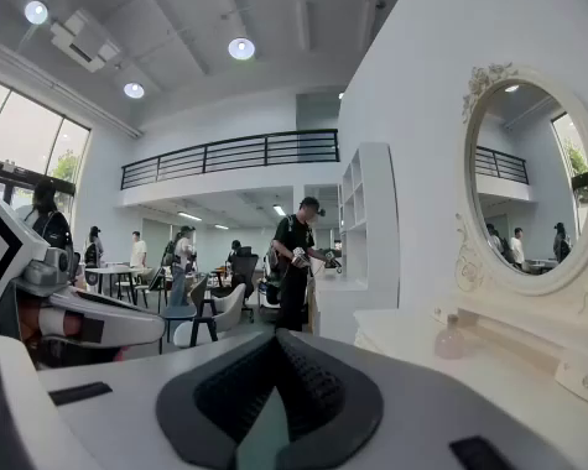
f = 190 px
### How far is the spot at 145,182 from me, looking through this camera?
Close to 3959 mm.

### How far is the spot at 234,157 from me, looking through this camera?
Close to 3750 mm.

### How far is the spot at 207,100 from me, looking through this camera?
Close to 3847 mm.

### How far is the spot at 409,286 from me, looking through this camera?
Close to 1089 mm.

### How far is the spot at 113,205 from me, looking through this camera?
Close to 3839 mm.

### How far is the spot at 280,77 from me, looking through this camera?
Close to 3679 mm.

